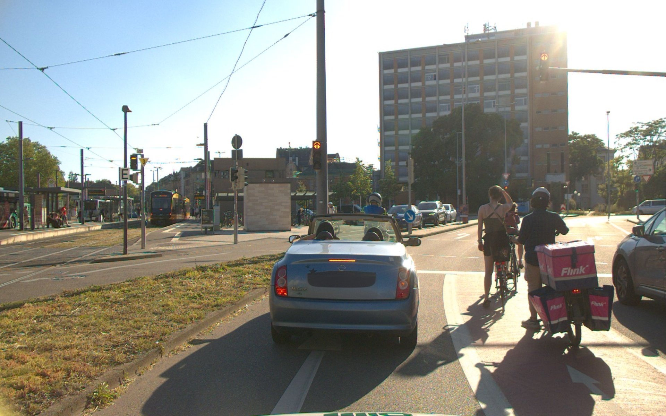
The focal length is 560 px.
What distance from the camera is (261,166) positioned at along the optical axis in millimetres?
72123

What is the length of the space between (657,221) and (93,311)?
820 cm

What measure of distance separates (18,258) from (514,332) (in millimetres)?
17555

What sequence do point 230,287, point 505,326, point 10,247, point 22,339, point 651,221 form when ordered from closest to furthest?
1. point 22,339
2. point 505,326
3. point 651,221
4. point 230,287
5. point 10,247

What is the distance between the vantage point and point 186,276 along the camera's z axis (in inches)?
418

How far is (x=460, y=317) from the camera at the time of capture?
7834 mm

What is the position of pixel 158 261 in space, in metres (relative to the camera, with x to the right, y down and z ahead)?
(-5.27, 1.58, 16.33)

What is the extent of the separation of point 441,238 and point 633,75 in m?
10.6

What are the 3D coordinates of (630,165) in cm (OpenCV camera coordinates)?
(2733, -352, 5240)

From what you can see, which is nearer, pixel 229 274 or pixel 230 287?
pixel 230 287

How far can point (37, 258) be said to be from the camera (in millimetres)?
18984

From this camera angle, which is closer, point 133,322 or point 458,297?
point 133,322

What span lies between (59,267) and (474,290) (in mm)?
11592

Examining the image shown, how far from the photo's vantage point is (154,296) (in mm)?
8565

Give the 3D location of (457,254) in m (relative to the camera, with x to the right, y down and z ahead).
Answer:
(3.71, 1.49, 17.51)

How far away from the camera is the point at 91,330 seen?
21.0 ft

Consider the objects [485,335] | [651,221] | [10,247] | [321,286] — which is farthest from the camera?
[10,247]

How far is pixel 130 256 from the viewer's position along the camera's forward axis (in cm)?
1787

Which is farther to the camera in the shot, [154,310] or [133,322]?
[154,310]

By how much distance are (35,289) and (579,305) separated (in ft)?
32.3

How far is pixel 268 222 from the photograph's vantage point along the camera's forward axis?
34.5 meters

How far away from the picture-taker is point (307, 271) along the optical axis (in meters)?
5.79

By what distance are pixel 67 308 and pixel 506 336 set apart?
5.80 metres
